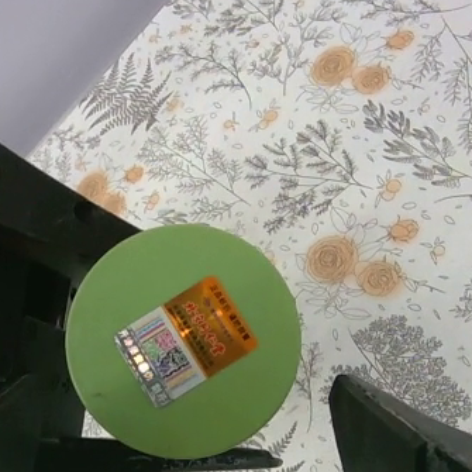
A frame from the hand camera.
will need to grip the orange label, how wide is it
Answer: I'd say 13mm.
